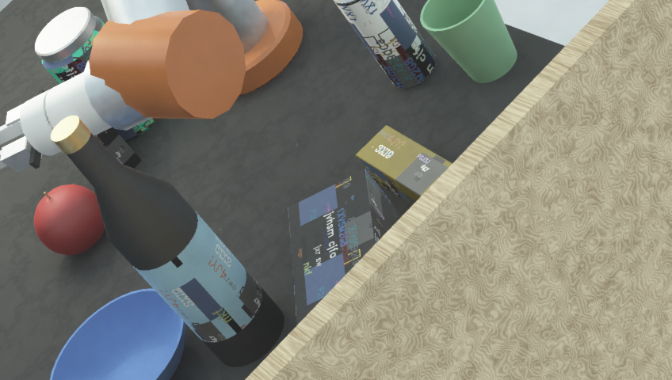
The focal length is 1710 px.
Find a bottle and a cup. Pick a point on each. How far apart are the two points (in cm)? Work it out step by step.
Bottle: at (176, 252), depth: about 153.0 cm
Cup: at (471, 36), depth: about 167.1 cm
Offset across the image: about 34.5 cm
Depth offset = 167.1 - 153.0 = 14.1 cm
Total distance = sqrt(offset across the image^2 + depth offset^2) = sqrt(34.5^2 + 14.1^2) = 37.3 cm
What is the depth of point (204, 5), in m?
1.893
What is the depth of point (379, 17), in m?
1.721
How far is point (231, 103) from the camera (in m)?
1.574
